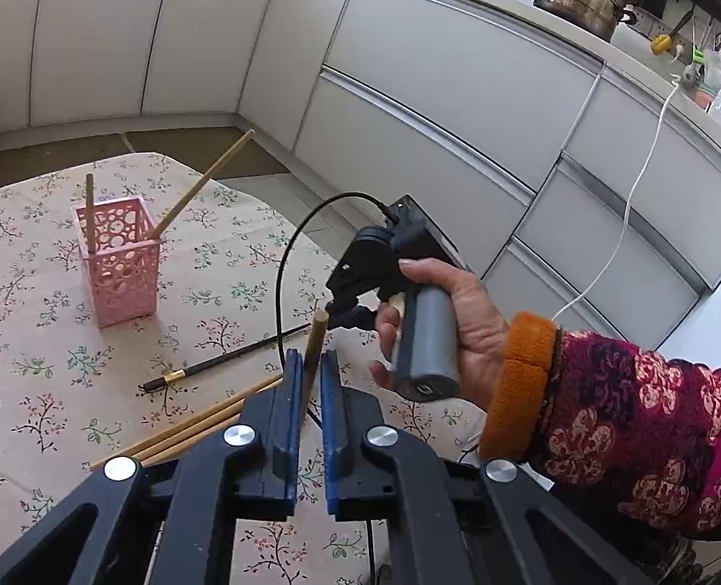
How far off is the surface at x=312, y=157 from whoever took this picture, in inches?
45.2 in.
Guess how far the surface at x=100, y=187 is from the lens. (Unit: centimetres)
43.8 cm.
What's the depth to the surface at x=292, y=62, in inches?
42.1 in.
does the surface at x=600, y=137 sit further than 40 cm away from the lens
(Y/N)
Y.
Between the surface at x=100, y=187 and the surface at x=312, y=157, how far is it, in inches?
31.3 in.
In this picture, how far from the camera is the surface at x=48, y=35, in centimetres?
60.4 cm.
